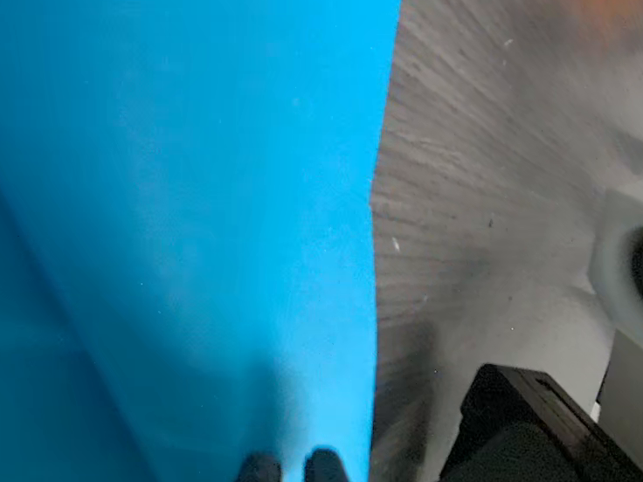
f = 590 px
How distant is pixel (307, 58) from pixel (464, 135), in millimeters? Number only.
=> 74
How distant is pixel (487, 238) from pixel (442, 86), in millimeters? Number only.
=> 72
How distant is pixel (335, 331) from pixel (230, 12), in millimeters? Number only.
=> 63
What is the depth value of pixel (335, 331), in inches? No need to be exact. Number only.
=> 4
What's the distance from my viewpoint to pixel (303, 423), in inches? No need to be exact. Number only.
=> 4
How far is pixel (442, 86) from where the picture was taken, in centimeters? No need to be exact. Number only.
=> 12
